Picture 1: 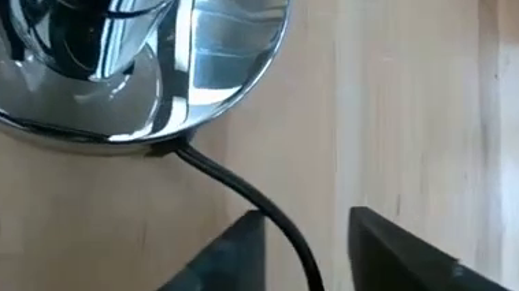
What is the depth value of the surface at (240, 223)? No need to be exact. around 0.09 m
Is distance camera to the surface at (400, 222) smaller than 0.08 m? no
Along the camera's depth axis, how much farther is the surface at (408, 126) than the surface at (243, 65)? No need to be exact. around 0.05 m
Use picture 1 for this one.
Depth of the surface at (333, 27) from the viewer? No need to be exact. around 0.15 m
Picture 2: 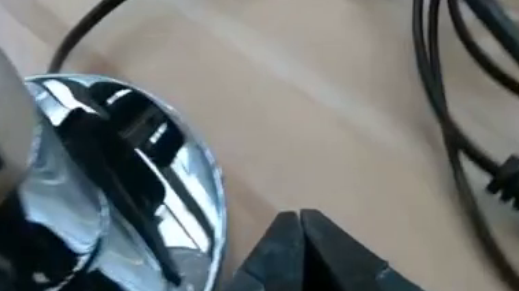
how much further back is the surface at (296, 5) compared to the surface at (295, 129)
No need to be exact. around 0.03 m
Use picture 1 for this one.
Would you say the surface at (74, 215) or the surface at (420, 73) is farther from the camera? the surface at (420, 73)
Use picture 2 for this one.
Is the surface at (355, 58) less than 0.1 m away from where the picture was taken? no
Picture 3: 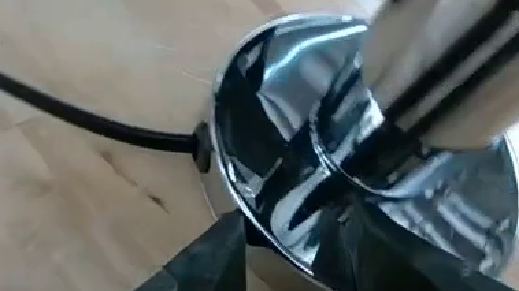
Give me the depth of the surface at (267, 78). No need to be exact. around 0.12 m
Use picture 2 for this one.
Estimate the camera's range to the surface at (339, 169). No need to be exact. around 0.13 m
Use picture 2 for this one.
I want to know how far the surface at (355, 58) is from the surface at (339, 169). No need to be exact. around 0.05 m
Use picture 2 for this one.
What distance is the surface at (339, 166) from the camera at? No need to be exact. around 0.13 m
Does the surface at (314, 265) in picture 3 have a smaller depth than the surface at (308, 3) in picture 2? yes
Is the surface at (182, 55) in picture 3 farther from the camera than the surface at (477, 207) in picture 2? yes
